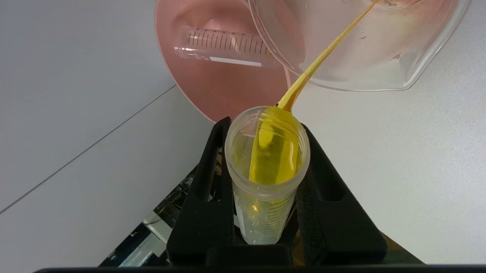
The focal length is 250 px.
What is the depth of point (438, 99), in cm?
19.3
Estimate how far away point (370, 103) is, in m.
0.233
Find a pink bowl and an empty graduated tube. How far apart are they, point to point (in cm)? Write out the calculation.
Pink bowl: pixel (213, 87), depth: about 28.4 cm
Empty graduated tube: pixel (224, 45), depth: about 22.7 cm
Gap across the image: about 3.2 cm
Depth gap = 28.4 - 22.7 = 5.7 cm
Distance = sqrt(gap across the image^2 + depth gap^2) = sqrt(3.2^2 + 5.7^2) = 6.5 cm
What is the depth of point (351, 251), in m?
0.063
